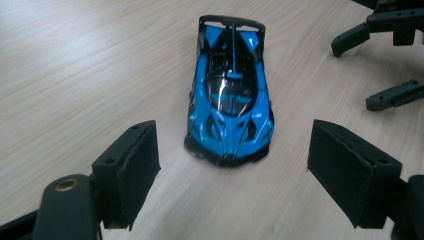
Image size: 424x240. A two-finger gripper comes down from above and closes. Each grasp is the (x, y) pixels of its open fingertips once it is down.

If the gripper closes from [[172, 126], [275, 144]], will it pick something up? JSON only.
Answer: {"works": false, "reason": "off_balance"}

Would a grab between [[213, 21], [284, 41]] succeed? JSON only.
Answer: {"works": false, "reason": "misses"}

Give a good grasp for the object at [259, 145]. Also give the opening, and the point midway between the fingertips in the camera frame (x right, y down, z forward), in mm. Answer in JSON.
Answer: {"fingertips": [[180, 82], [271, 94]], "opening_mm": 85, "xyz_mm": [14, -29, 200]}

